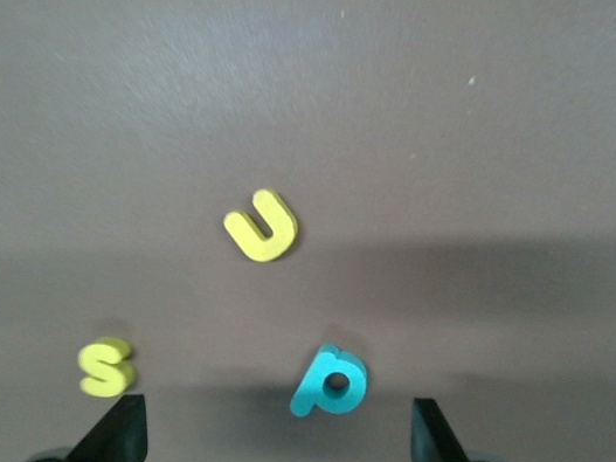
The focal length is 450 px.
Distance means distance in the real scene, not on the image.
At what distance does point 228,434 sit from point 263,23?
17.1 cm

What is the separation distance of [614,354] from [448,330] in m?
0.064

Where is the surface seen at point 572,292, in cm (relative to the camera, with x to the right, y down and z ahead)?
(10.1, 2.4, 17.1)

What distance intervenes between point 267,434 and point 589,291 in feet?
0.472

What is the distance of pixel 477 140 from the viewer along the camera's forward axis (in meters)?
0.168

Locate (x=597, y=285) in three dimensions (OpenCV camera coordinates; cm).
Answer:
(11.0, 2.1, 16.9)

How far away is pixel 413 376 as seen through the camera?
183mm

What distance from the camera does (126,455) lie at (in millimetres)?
132

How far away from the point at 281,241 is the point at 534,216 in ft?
0.316

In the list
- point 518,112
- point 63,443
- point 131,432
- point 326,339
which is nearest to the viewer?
point 131,432

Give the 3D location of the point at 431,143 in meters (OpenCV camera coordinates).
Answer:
(0.046, -0.033, 0.170)

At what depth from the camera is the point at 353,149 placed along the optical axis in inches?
6.84

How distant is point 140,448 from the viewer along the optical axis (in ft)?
0.473

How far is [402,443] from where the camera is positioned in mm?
188

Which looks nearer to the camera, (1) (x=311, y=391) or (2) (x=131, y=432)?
(2) (x=131, y=432)

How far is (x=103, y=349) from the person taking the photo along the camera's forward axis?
0.618ft

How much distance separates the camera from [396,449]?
0.189 metres

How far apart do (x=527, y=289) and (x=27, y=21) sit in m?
0.224

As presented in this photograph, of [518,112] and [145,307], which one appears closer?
[518,112]

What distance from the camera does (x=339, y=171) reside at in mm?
176

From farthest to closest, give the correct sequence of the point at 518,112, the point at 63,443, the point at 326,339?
the point at 63,443
the point at 326,339
the point at 518,112

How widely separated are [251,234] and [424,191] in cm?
6.8

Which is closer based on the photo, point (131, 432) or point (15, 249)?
point (131, 432)
